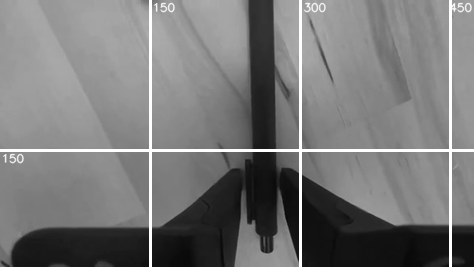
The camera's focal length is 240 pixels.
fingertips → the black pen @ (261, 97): 4 cm
